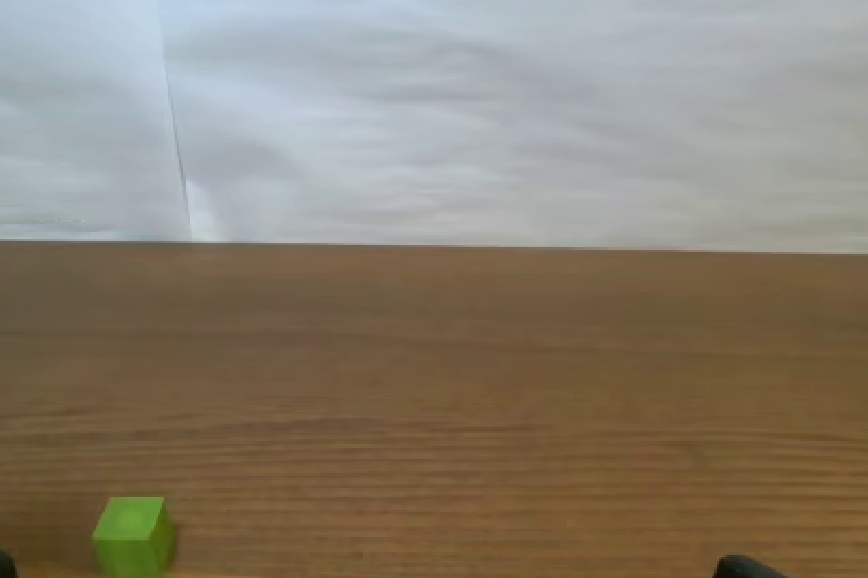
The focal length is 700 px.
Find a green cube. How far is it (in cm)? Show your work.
Location: (133, 536)
Edges: (92, 538), (171, 538)
Apparent size = 171 − 92 = 79 px
Real size ≈ 3.4 cm
Distance = focal length × real size ÷ apparent size = 700 × 3.4 ÷ 79 = 30.1 cm
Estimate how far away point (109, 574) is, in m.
0.320
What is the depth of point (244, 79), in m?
0.579
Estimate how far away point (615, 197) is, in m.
0.595
